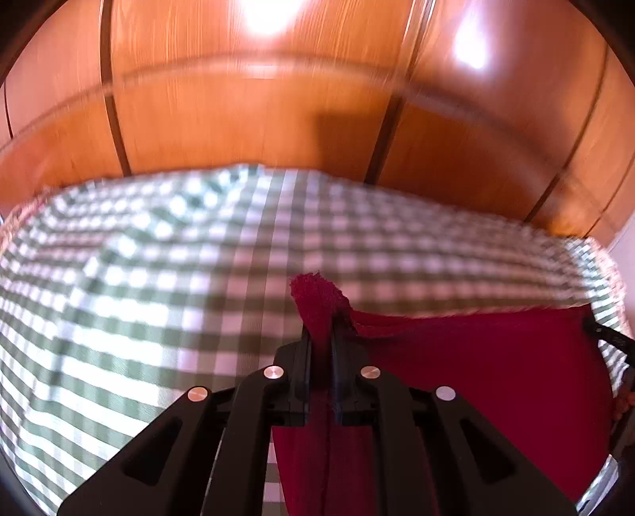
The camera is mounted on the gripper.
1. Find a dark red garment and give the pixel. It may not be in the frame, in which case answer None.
(476, 369)
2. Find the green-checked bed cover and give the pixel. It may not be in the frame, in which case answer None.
(159, 278)
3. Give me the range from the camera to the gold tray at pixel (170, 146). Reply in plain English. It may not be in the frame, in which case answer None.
None
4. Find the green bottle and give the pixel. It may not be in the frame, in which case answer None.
None
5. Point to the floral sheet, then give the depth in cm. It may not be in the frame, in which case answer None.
None
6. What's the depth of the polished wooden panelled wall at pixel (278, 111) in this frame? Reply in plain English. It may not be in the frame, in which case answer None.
24.6 cm from the camera.
